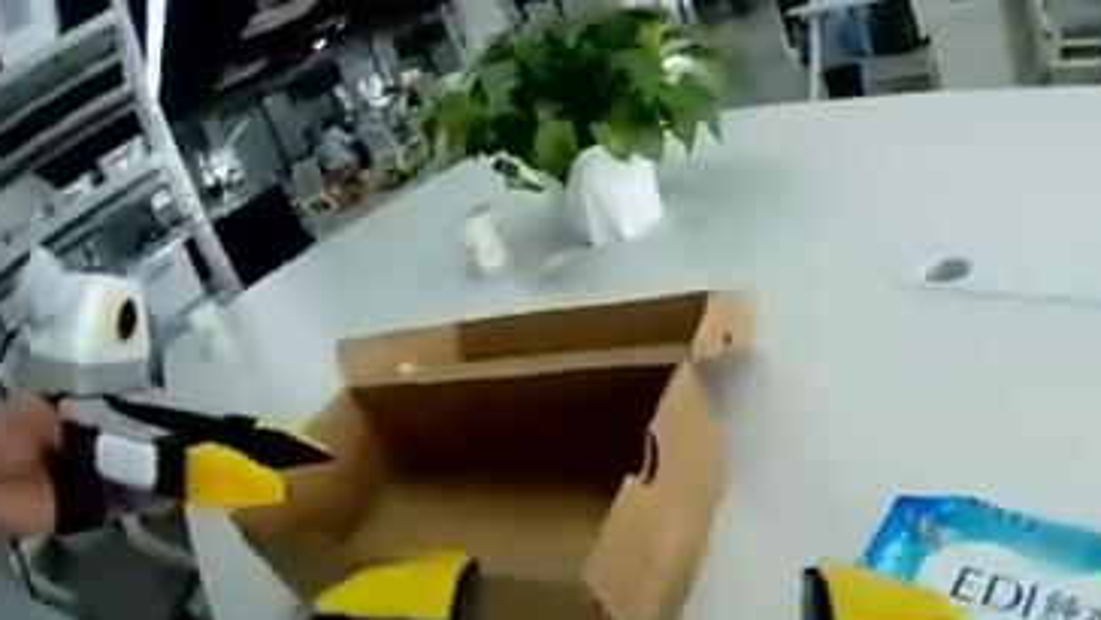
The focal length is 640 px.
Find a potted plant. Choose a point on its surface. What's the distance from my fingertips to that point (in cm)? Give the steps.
Where the fingertips would meet: pixel (693, 531), depth ≈ 12.8 cm
Potted plant: pixel (573, 104), depth ≈ 71.2 cm
Forward = object depth - fingertip depth = 71.2 - 12.8 = 58.4 cm
Right of the fingertips ≈ -8.8 cm
Down from the fingertips ≈ -24.7 cm
Straight-line distance = sqrt(forward^2 + right^2 + down^2) = sqrt(58.4^2 + (-8.8)^2 + (-24.7)^2) = 64.0 cm
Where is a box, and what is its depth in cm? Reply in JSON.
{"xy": [545, 443], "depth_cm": 41.5}
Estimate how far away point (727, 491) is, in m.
0.368
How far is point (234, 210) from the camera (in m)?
2.335
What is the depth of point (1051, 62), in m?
2.531
